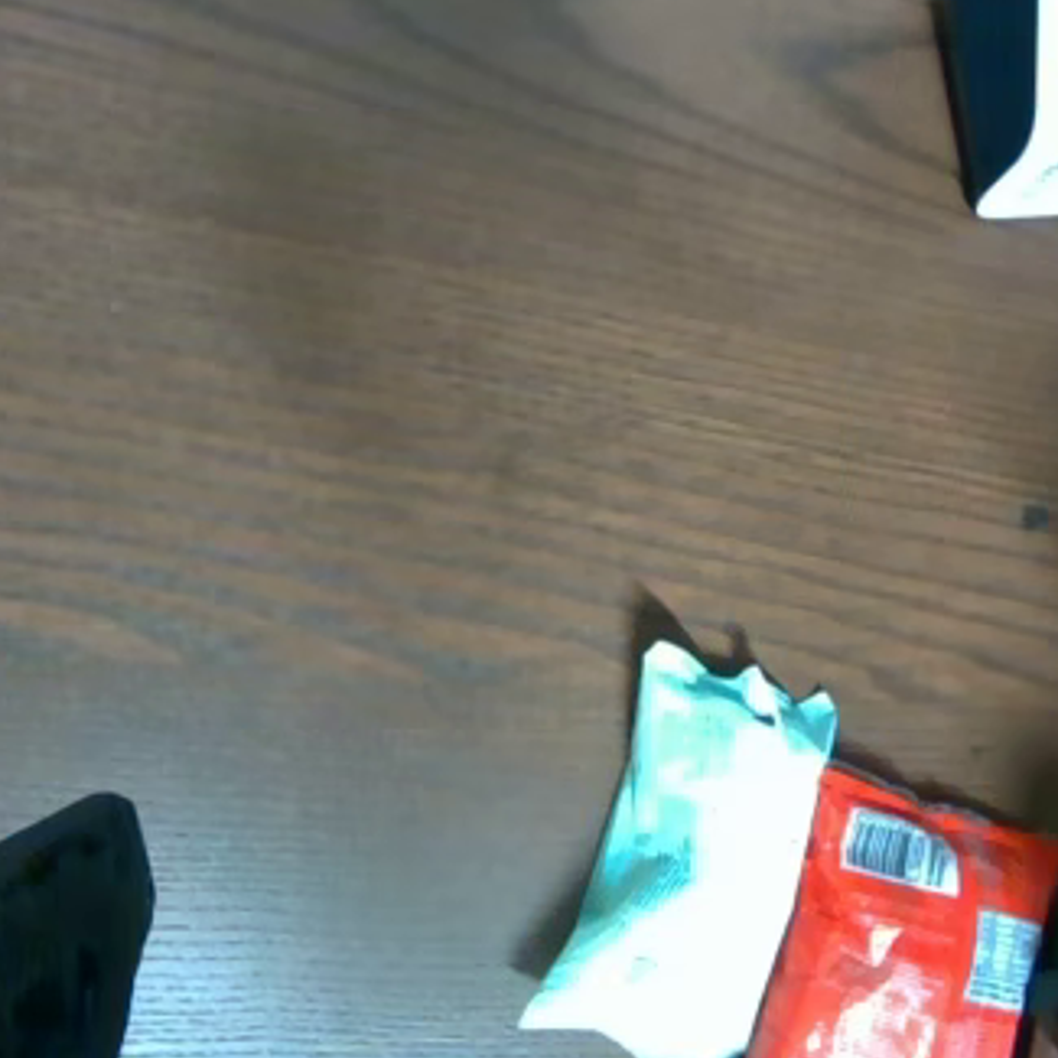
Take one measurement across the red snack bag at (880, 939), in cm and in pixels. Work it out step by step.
True size ≈ 8.7 cm
Edges: (794, 917), (1027, 979)
Apparent size = √((1027 − 794)² + (979 − 917)²) = 241 px
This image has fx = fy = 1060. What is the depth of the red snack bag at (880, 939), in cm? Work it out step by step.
Distance from the camera = focal length × true size / apparent size = 1060 × 8.7 / 241 = 38.3 cm
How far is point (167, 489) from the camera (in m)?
0.333
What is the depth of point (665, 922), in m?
0.333
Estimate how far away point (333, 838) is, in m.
0.335
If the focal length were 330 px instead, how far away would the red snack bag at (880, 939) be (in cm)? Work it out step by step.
Distance from the camera = focal length × true size / apparent size = 330 × 8.7 / 241 = 11.9 cm
